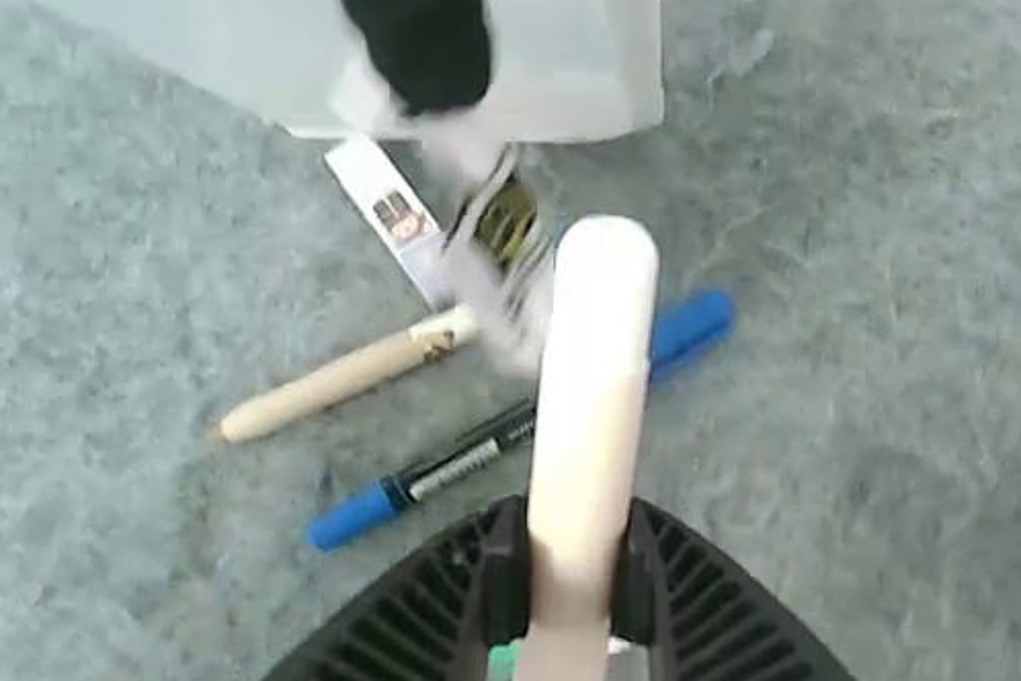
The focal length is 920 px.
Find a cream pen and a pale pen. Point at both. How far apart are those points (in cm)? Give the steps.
Cream pen: pixel (579, 401), depth: about 12.3 cm
Pale pen: pixel (589, 349), depth: about 12.1 cm
Gap across the image: about 0.7 cm
Depth gap = 12.3 - 12.1 = 0.2 cm
Straight-line distance = sqrt(gap across the image^2 + depth gap^2) = sqrt(0.7^2 + 0.2^2) = 0.7 cm
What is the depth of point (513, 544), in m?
0.125
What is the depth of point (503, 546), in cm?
12.2
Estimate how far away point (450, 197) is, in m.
0.311
